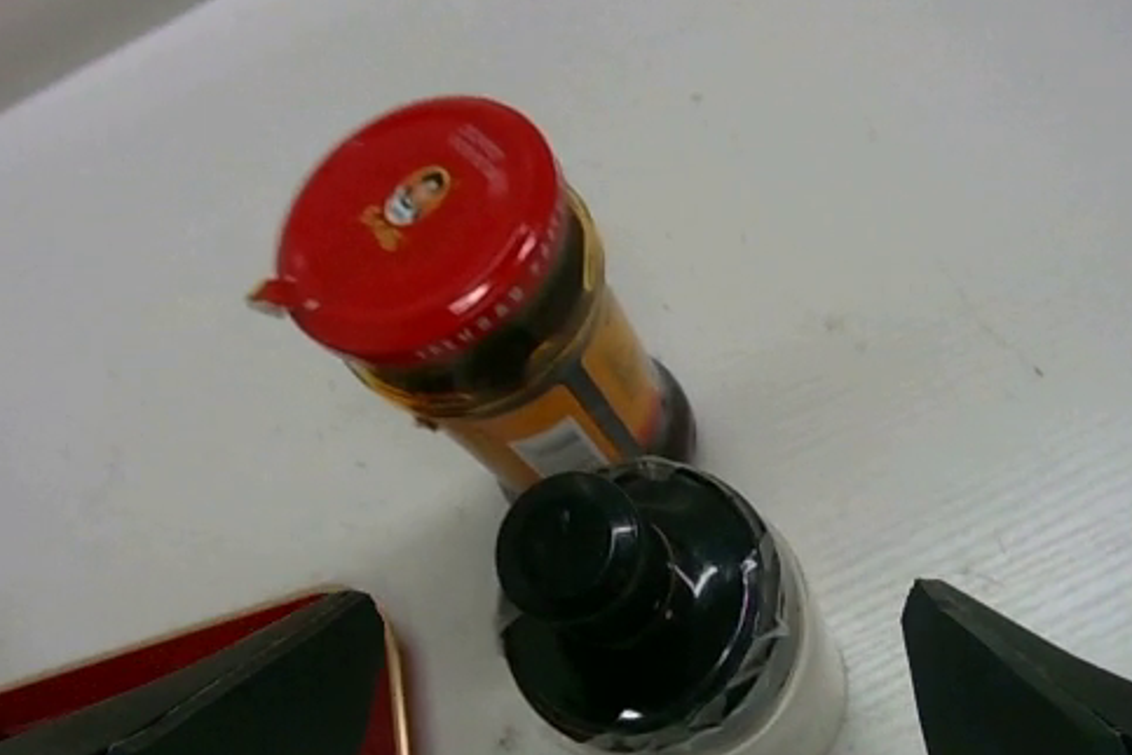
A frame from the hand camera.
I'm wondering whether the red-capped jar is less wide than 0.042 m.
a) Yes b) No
b
